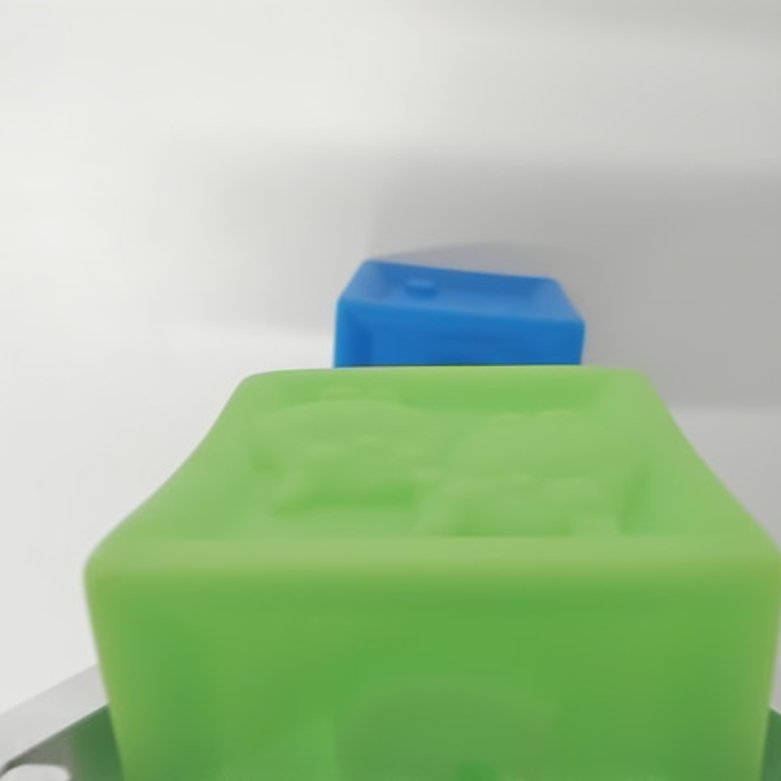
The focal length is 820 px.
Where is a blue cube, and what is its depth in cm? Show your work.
Location: (402, 316)
Edges: (337, 313), (576, 313)
Size in pixels = 576 − 337 = 239 px
Actual size ≈ 5.4 cm
Distance = focal length × actual size / size in pixels = 820 × 5.4 / 239 = 18.5 cm
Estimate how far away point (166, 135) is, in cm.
21.7
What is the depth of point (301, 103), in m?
0.214
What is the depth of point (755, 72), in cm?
21.1
